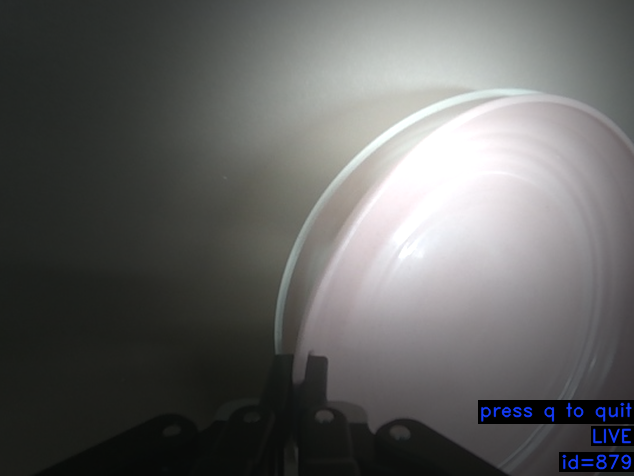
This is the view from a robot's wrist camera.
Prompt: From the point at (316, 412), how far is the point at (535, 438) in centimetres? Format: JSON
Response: {"result_cm": 14.6}

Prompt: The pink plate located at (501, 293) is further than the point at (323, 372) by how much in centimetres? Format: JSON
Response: {"result_cm": 4.9}

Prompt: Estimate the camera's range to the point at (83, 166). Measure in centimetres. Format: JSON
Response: {"result_cm": 17.0}

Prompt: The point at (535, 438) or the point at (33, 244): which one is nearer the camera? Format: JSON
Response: {"result": "point at (33, 244)"}

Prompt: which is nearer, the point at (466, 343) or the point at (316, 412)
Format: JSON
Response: {"result": "point at (316, 412)"}

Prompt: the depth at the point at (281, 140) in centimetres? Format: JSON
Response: {"result_cm": 18.7}

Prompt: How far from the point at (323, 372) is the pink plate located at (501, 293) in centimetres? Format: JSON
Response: {"result_cm": 9.5}

